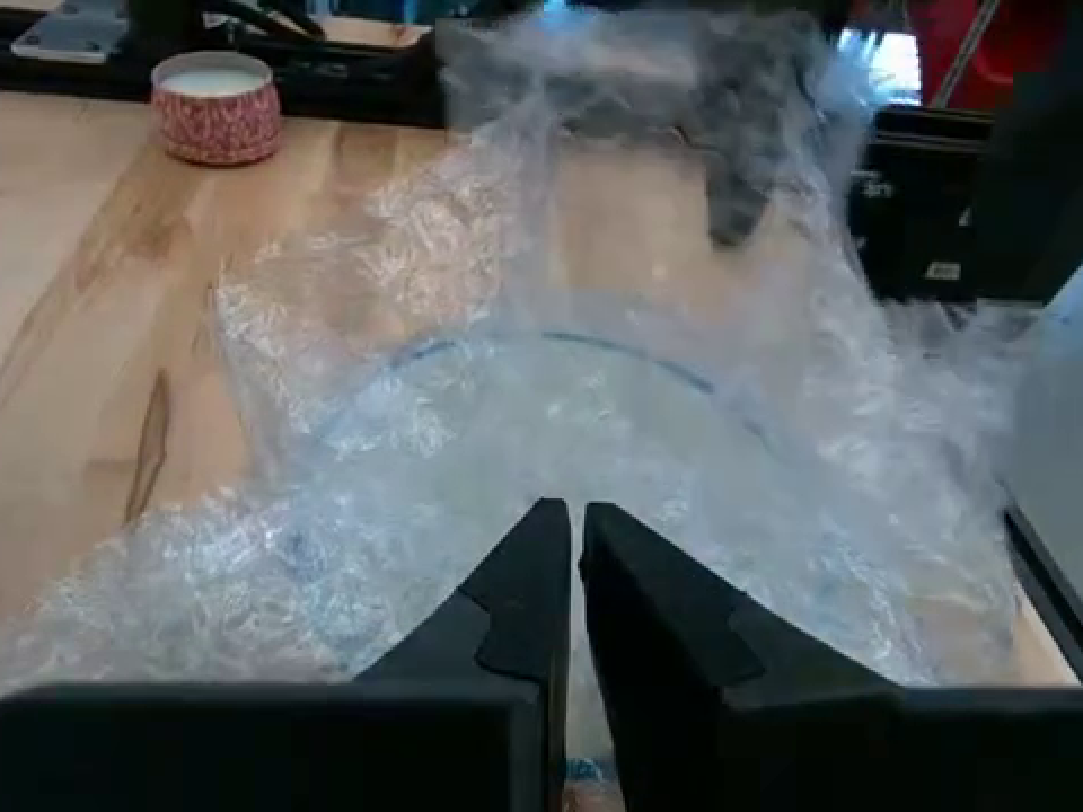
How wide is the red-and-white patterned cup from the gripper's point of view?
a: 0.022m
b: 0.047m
b
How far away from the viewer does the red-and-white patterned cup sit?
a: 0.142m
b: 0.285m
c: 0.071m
b
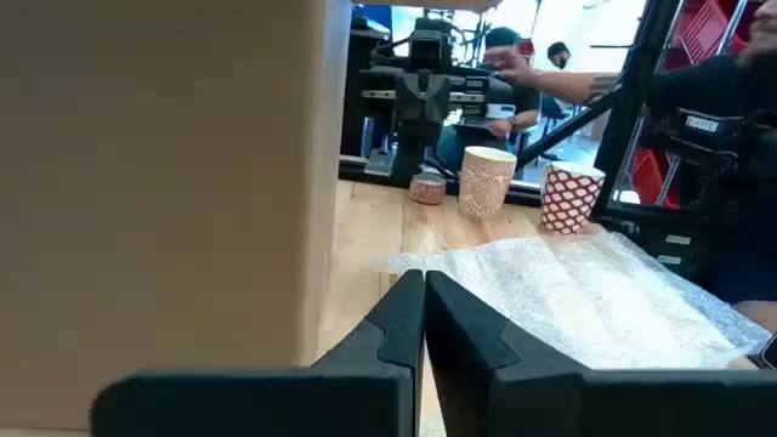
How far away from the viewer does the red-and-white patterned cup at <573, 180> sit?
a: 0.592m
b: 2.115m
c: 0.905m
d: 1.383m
a
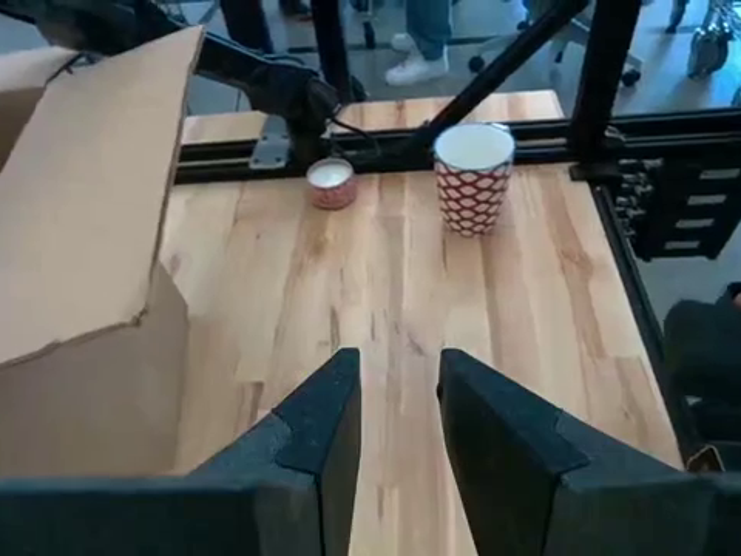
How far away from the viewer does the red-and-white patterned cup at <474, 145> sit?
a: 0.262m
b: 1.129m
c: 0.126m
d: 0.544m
d
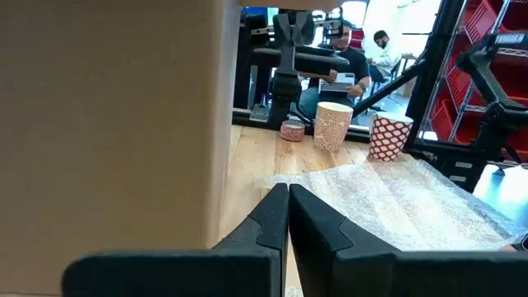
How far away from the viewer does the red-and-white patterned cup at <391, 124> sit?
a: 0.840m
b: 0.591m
b
